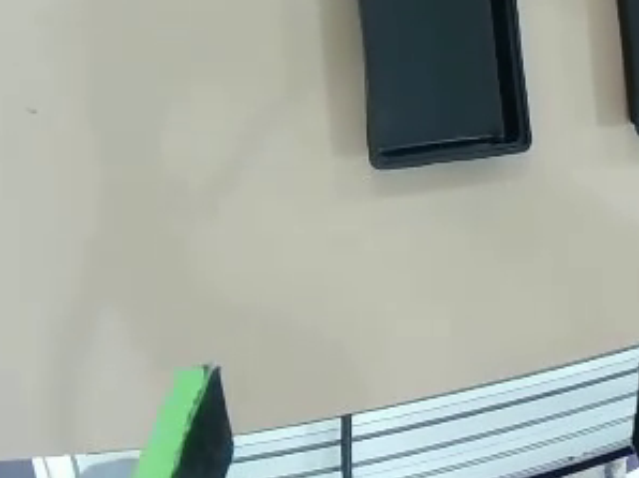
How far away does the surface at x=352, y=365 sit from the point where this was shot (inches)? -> 25.2 inches
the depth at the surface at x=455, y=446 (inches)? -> 32.4 inches
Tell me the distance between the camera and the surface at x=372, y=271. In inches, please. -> 24.9 inches
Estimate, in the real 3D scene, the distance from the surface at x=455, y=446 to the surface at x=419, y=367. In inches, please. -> 8.6 inches
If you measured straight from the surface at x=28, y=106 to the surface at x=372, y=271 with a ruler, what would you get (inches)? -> 12.0 inches
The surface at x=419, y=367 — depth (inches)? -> 25.7 inches
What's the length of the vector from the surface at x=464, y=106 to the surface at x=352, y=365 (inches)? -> 9.3 inches
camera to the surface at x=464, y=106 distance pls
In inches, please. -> 24.7 inches
